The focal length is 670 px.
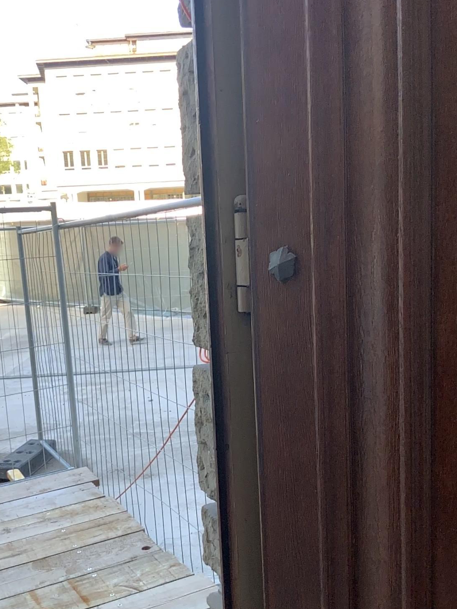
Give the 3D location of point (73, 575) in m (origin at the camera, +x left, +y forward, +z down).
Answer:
(0.72, 3.04, 1.26)

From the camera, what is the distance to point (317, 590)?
1.27 metres

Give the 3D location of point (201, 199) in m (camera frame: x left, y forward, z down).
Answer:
(0.06, 1.37, -0.21)

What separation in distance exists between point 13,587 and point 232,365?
221 centimetres

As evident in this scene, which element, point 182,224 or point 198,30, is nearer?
point 198,30

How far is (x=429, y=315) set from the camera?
1.08m

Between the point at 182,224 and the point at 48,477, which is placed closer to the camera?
the point at 182,224

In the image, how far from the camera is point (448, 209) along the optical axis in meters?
1.04

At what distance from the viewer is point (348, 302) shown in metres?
1.18

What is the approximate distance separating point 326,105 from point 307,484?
686 mm

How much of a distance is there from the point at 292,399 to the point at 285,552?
0.32 m

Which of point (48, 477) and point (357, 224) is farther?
point (48, 477)

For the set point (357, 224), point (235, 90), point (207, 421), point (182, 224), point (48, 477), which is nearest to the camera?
point (357, 224)

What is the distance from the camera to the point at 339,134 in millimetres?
1144

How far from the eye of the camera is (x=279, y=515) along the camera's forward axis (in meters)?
1.32

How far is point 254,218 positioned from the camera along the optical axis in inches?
49.6

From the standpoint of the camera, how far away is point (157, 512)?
4.35 m

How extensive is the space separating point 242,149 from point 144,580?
7.58 feet

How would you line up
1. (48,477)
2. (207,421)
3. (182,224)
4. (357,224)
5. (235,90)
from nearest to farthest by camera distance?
(357,224) < (235,90) < (207,421) < (182,224) < (48,477)

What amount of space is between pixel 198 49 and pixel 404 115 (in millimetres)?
493

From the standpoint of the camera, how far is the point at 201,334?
55.3 inches

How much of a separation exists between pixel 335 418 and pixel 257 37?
0.70 metres

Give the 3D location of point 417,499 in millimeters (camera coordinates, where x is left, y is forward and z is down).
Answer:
(-316, 1118, 328)
